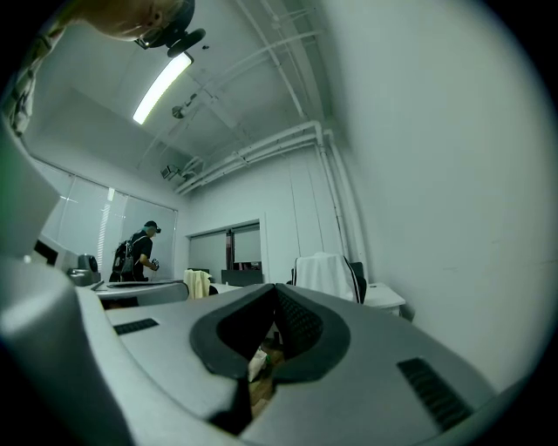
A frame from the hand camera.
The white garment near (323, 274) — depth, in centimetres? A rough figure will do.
68
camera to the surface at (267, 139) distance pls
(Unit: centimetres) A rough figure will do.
170
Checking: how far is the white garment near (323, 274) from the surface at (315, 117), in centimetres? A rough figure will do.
234
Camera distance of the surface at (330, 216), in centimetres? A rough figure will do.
159
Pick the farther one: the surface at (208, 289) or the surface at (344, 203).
surface at (344, 203)
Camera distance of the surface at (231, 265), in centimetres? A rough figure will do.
220
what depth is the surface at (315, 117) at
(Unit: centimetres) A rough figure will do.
180
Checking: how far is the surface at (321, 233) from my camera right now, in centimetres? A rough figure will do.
160
